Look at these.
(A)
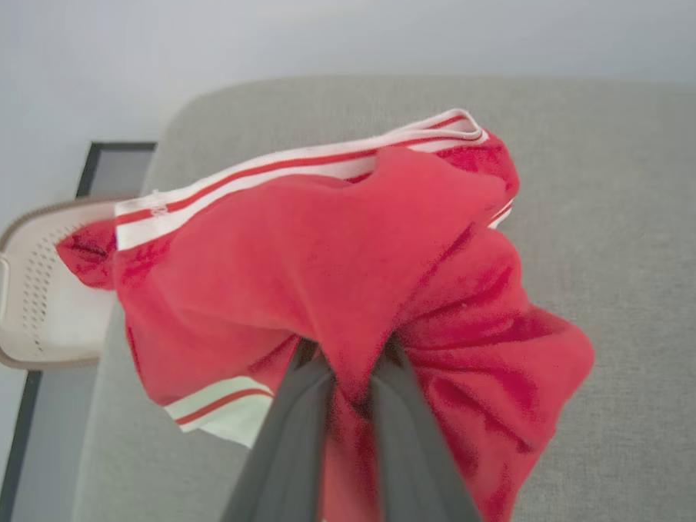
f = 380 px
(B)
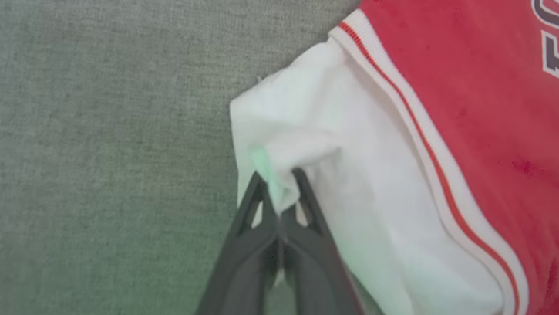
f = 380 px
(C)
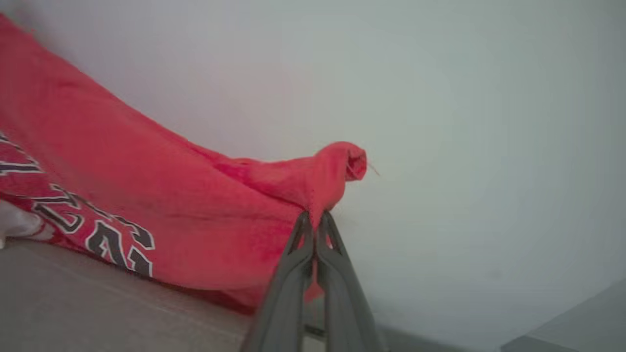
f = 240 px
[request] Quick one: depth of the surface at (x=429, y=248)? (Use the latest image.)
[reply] 0.219 m
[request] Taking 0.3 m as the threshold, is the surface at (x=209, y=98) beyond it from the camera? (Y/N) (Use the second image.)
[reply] N
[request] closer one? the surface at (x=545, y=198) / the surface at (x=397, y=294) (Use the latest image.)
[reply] the surface at (x=545, y=198)
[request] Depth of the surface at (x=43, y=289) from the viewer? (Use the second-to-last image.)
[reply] 0.128 m
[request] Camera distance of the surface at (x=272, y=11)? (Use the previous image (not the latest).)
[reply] 0.148 m
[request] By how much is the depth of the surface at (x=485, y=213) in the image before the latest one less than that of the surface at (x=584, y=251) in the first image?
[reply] 0.103 m
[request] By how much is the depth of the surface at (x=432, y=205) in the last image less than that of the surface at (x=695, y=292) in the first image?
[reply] 0.037 m
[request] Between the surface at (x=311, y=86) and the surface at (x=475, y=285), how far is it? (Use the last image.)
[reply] 0.251 m
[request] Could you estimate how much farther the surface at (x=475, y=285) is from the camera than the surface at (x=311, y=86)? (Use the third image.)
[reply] 0.083 m
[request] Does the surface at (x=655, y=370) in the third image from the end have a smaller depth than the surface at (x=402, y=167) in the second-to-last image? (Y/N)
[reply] N
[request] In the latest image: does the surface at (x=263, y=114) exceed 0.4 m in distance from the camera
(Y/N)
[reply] N
